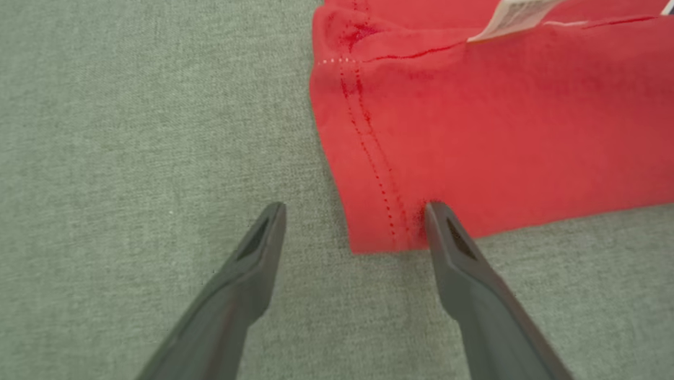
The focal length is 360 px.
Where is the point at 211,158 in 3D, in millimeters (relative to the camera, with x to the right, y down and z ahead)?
(-44, -11, 126)

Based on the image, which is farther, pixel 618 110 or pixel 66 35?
pixel 66 35

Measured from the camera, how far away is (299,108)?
0.129 metres

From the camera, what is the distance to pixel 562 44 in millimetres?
115

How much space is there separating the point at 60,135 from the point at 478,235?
0.156 m

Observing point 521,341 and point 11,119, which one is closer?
point 521,341

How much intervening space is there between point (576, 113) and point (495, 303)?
0.087 metres

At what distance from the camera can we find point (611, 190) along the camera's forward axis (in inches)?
4.45

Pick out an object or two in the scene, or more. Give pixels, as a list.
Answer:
- white care label [530,8]

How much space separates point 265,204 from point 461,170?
0.218ft

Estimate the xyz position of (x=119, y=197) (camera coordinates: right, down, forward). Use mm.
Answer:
(-75, 3, 124)

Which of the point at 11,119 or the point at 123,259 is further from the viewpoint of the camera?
the point at 11,119

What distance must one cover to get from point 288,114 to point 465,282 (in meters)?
0.085

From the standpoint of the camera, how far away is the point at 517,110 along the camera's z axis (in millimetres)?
119

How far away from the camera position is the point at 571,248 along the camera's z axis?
112 mm

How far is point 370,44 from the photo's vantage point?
0.122 meters

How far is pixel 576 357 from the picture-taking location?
0.344ft

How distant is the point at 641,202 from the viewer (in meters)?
0.113
